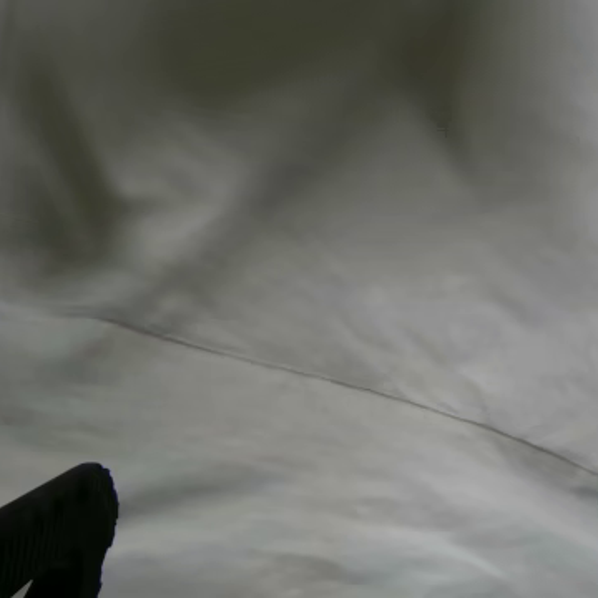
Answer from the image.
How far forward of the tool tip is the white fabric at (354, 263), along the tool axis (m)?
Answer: approximately 0.072 meters
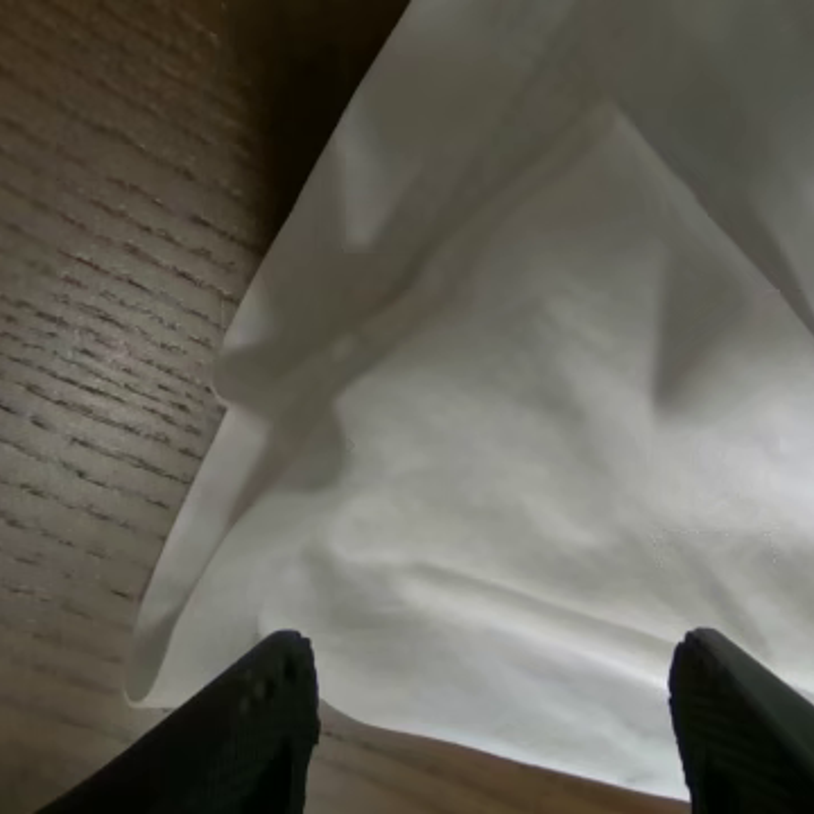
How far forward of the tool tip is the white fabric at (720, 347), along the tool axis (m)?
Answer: approximately 0.056 meters
